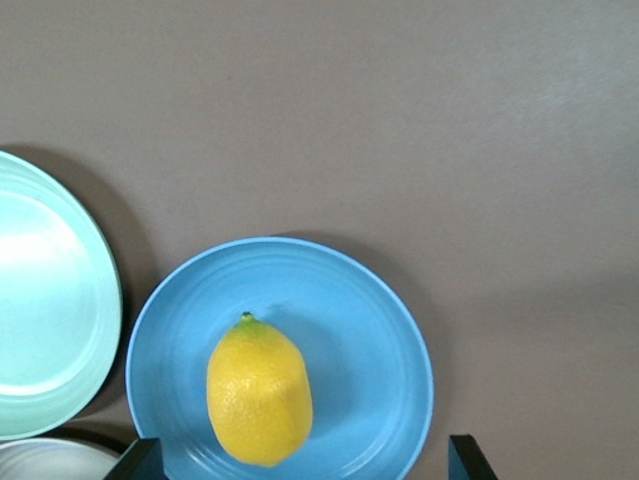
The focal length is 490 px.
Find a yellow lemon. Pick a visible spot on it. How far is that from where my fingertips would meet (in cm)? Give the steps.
Where the fingertips would meet: pixel (306, 443), depth ≈ 16.4 cm
Yellow lemon: pixel (259, 394), depth ≈ 26.7 cm
Ahead = object depth − fingertip depth = 26.7 − 16.4 = 10.3 cm
Right of the fingertips ≈ -3.3 cm
Down from the fingertips ≈ 1.1 cm
Distance = √(ahead² + right² + down²) = √(10.3² + (-3.3)² + 1.1²) = 10.9 cm
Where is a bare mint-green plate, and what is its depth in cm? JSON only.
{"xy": [10, 290], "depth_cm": 32.2}
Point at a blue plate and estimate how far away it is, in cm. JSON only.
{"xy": [361, 340], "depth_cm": 31.0}
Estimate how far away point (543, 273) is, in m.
0.30
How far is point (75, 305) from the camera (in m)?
0.32
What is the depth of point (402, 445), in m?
0.31
